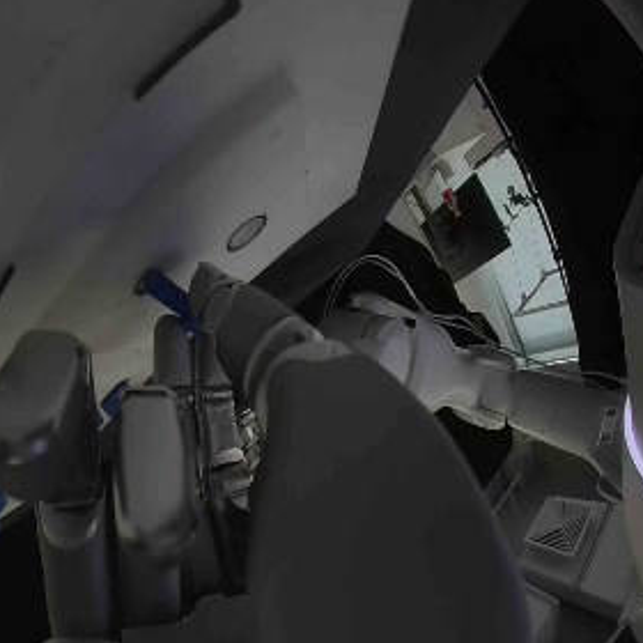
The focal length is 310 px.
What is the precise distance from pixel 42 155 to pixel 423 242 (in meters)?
1.826

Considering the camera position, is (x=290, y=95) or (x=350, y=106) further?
(x=350, y=106)

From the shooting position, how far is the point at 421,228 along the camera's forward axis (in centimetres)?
176.6

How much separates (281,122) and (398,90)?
0.264ft

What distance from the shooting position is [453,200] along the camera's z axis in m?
1.542

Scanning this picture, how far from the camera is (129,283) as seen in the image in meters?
0.114

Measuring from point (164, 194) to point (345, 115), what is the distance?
0.294 feet

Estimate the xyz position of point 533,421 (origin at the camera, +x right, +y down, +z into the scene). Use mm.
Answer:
(366, 115, 455)

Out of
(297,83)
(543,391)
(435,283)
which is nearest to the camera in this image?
(297,83)

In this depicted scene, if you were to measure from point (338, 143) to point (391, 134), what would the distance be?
6.1 cm

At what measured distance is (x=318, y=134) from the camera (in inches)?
5.33

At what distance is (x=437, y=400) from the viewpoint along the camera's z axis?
503 millimetres

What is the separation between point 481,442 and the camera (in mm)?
1599

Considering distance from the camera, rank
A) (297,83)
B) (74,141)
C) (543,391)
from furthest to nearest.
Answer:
(543,391)
(297,83)
(74,141)

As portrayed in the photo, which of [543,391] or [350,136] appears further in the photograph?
[543,391]

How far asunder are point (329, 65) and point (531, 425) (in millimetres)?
544

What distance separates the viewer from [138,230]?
9.1 cm

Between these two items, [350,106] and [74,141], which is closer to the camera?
[74,141]

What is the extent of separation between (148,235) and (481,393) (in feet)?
1.841

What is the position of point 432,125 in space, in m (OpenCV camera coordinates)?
(0.092, -0.131, 0.238)

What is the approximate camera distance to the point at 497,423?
1.643 ft

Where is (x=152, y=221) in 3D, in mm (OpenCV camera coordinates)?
(-55, -29, 94)

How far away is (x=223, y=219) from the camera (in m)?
0.134
